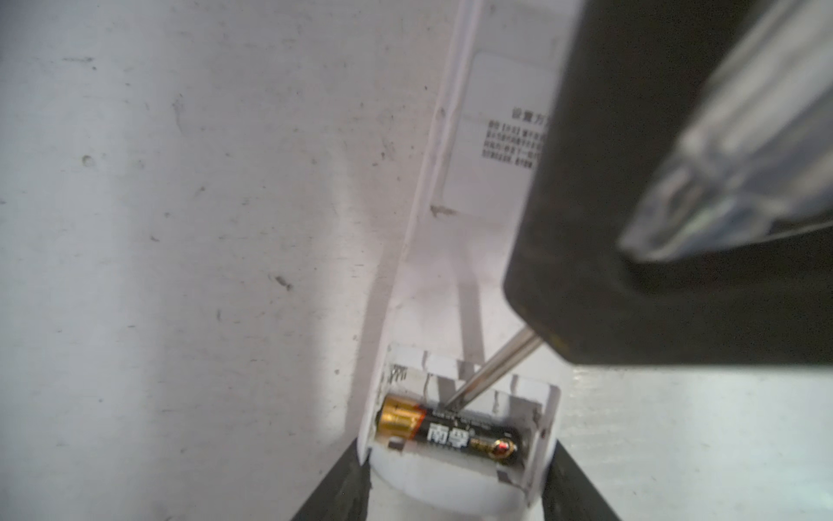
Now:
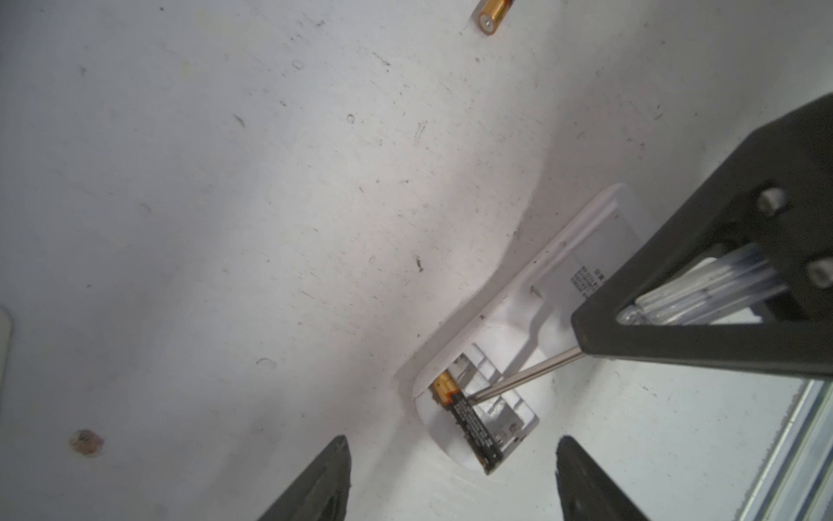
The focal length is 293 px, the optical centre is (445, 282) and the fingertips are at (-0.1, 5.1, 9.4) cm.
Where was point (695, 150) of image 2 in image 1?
out of view
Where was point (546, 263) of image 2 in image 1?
[433, 160]
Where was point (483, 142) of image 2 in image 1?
[268, 67]
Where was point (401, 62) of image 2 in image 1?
[104, 44]
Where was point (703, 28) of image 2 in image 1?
out of view
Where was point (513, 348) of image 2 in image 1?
[449, 319]
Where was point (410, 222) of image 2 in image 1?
[238, 236]
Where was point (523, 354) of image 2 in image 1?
[469, 318]
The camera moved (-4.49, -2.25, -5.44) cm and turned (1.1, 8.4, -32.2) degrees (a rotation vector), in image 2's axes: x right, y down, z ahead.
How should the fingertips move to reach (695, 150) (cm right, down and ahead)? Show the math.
Same point in image 1: out of view, so can't triangulate
Depth ≈ 16.2 cm
Right of the camera ≈ 13.7 cm
Down from the camera ≈ -7.0 cm
From the fingertips = (right, down, depth) − fingertips = (13.7, -7.0, 16.2) − (-0.1, 5.1, 9.4) = (13.8, -12.1, 6.8) cm
Would the fingertips close on that exact spot? no
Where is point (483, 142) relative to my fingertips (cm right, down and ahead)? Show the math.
Same point in image 1: (268, 67)
Lens distortion: small
Without the rotation = (268, 67) rotated by (-1.1, -8.4, 32.2) degrees = (365, -15)
Disparity in y = -15 − 142 = -157 px
Pixels from centre = -15 − 282 = -297 px
Depth = (focal length × move down − pixels from centre × move ahead) / disparity = (293 × (-2.25) − (-297) × (-5.44)) / (-157) = (-659.25 − 1615.68) / (-157) = -2274.93 / (-157) = 14.5 cm
Right of the camera ≈ 1.9 cm
Down from the camera ≈ -6.5 cm
From the fingertips = (right, down, depth) − fingertips = (1.9, -6.5, 14.5) − (-0.1, 5.1, 9.4) = (2.0, -11.6, 5.1) cm
Would the fingertips close on that exact spot? no
